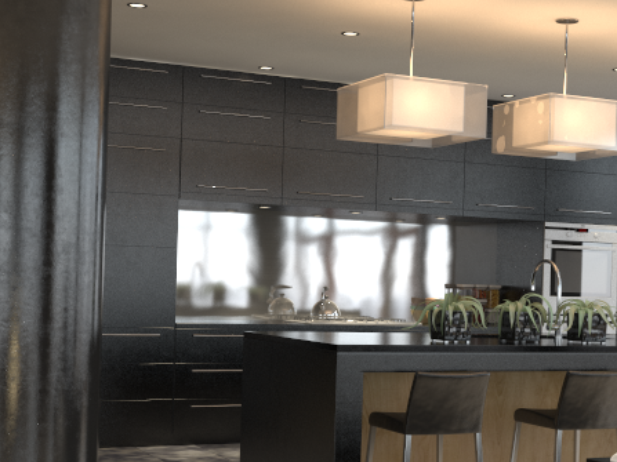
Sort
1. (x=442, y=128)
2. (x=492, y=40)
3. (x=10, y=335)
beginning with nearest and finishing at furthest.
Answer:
(x=10, y=335)
(x=442, y=128)
(x=492, y=40)

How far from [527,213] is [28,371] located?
17.2ft

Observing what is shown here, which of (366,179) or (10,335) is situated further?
(366,179)

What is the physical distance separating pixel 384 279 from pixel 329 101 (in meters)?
1.62

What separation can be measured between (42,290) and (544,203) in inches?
209

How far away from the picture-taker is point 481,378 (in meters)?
5.28

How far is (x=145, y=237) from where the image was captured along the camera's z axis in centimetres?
803

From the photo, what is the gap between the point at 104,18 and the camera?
493 centimetres

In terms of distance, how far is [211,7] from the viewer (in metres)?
6.43

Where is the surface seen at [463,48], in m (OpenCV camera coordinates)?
(0.92, -1.08, 7.22)

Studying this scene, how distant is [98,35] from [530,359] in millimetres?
2362

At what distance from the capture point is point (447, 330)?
562 centimetres

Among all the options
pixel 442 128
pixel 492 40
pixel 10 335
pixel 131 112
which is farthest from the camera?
pixel 131 112

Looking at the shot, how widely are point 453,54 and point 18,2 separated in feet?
10.8

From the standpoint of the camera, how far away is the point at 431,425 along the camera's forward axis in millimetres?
5245

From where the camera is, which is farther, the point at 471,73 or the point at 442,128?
the point at 471,73

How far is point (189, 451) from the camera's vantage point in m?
7.81

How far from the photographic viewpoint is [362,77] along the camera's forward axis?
839 centimetres

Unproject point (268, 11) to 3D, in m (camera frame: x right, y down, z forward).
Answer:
(-0.20, -1.14, 6.47)

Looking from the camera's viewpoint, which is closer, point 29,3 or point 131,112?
point 29,3

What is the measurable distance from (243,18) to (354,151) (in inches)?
84.5

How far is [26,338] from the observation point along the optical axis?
15.5ft

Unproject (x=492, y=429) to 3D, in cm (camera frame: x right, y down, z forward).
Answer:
(93, 101, 610)
